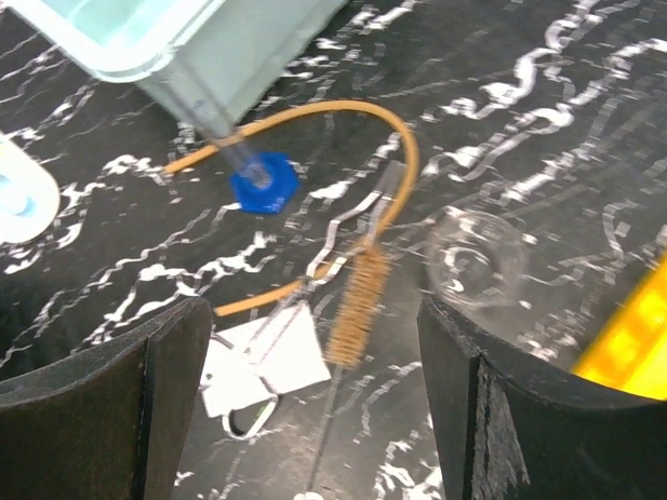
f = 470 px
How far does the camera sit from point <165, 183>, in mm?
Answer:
403
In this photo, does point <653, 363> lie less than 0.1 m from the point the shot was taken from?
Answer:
no
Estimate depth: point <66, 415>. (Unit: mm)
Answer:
69
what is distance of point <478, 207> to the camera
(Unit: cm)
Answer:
35.5
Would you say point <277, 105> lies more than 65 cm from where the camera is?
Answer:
no
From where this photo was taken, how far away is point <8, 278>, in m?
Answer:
0.409
